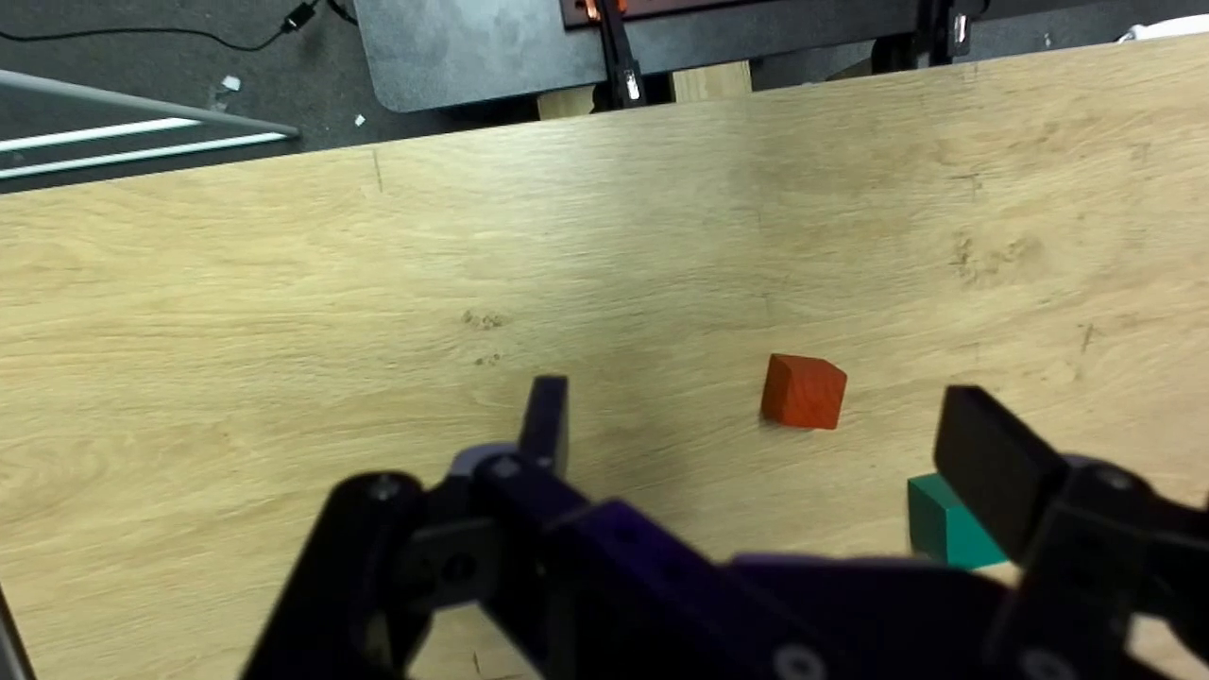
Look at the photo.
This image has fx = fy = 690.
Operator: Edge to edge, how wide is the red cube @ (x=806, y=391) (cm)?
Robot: roughly 5.2 cm
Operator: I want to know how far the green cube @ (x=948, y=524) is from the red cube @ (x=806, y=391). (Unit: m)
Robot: roughly 0.141 m
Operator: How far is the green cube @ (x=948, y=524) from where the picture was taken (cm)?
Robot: roughly 47.8 cm
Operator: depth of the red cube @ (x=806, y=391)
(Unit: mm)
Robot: roughly 458 mm
